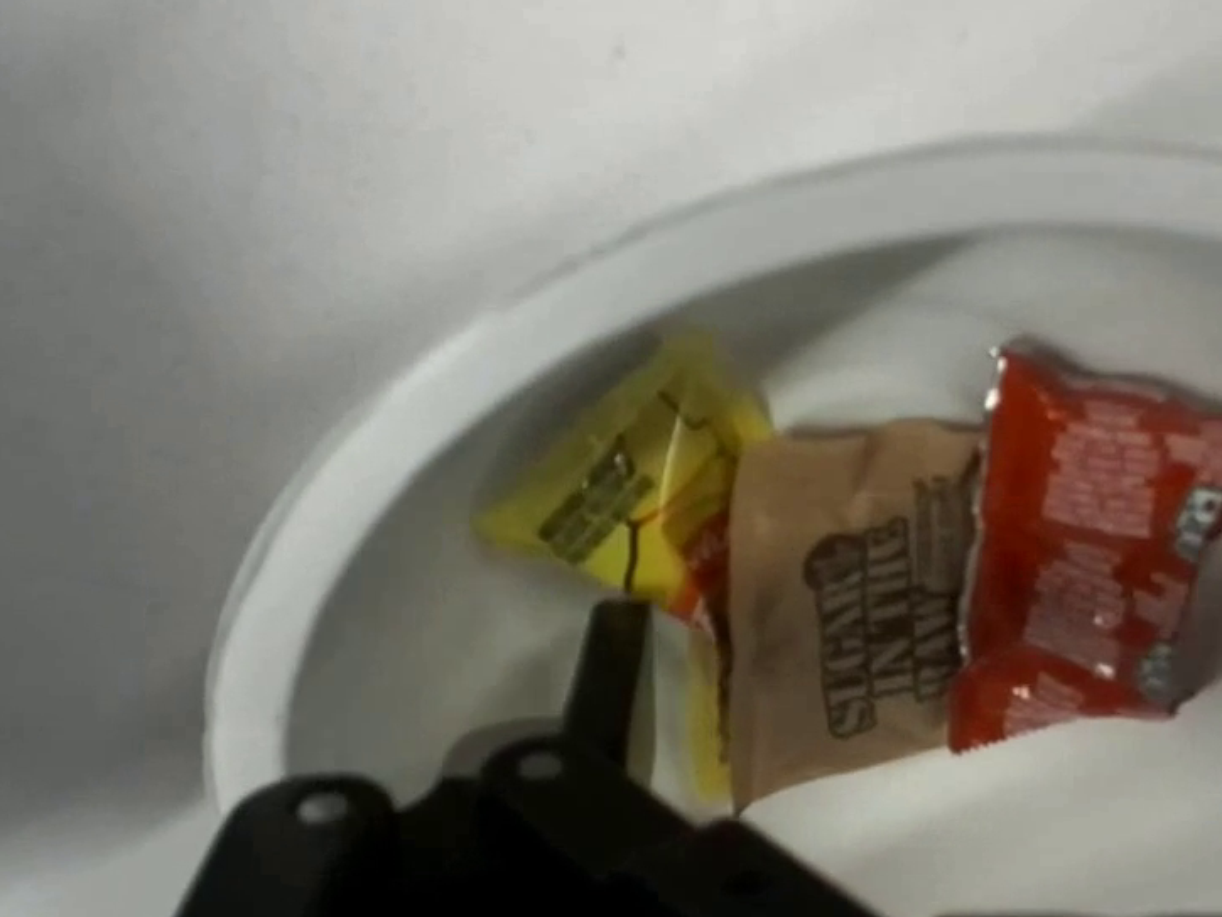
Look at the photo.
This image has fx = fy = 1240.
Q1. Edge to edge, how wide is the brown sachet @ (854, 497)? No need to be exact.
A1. The brown sachet @ (854, 497) is approximately 3 cm in width.

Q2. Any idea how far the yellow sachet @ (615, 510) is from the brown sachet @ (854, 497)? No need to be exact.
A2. distance from the yellow sachet @ (615, 510) to the brown sachet @ (854, 497) is roughly 3 cm

